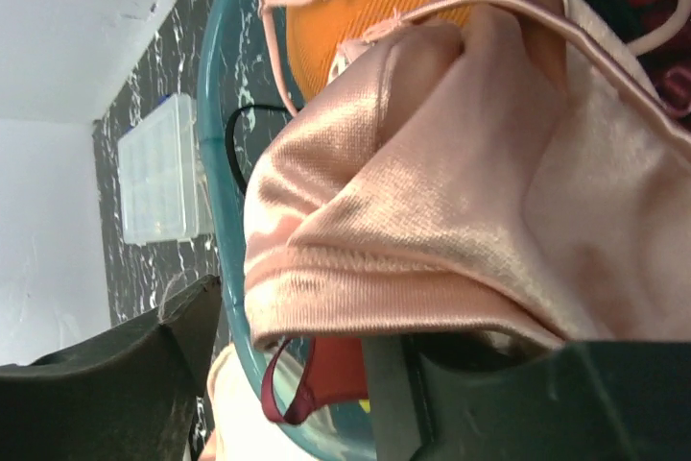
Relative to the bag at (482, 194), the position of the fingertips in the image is lower.
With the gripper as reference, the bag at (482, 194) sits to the right.
